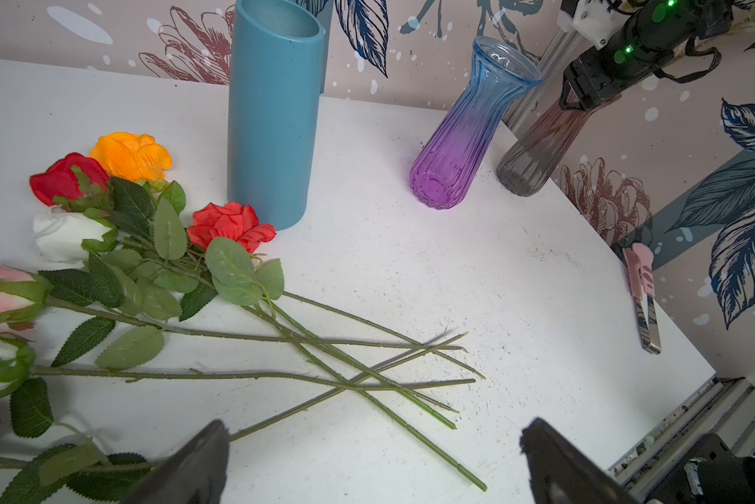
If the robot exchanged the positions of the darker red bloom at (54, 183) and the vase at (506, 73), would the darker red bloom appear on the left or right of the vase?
right

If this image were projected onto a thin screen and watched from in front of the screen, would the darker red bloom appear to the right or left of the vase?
left

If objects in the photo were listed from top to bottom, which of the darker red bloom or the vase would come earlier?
the vase

